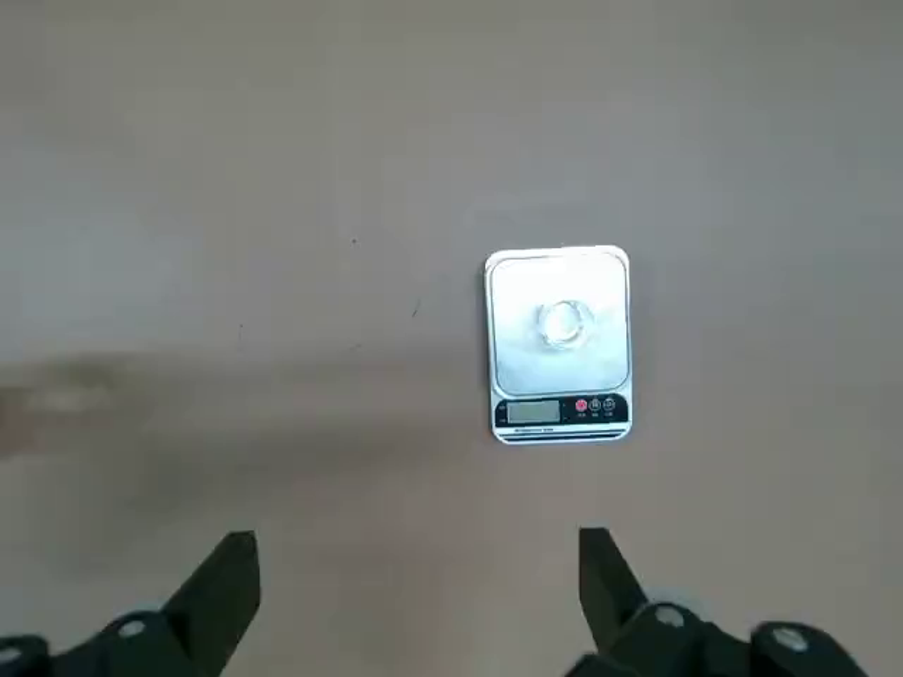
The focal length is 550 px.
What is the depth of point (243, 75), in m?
0.57
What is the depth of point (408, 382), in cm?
59.5
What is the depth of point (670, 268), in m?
0.57
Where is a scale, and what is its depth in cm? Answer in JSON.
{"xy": [556, 302], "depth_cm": 54.9}
